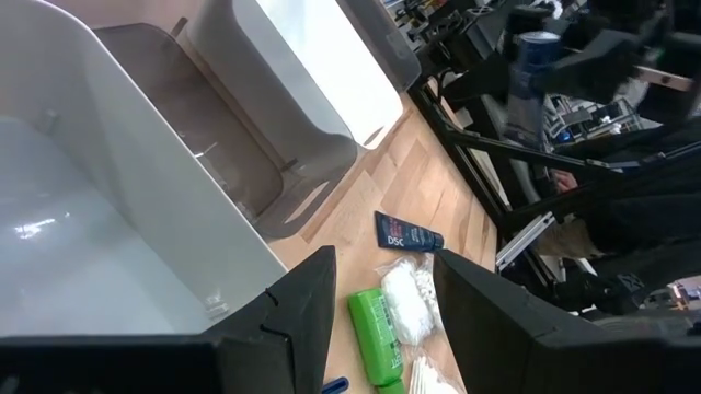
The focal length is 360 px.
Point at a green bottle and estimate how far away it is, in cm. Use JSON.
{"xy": [374, 327], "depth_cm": 31.0}
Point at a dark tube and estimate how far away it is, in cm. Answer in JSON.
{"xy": [408, 234], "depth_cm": 43.5}
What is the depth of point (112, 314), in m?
0.192
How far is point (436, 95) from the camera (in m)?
0.715
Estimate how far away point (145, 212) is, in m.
0.202
